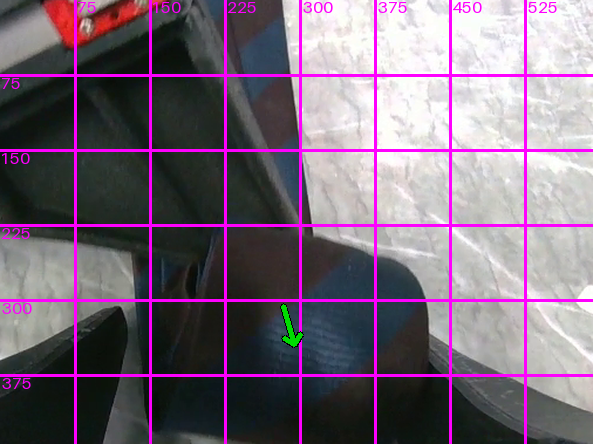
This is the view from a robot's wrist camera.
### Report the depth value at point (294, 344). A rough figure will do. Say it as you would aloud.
Ten centimetres.

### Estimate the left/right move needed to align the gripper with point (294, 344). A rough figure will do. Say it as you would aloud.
Right one centimetre.

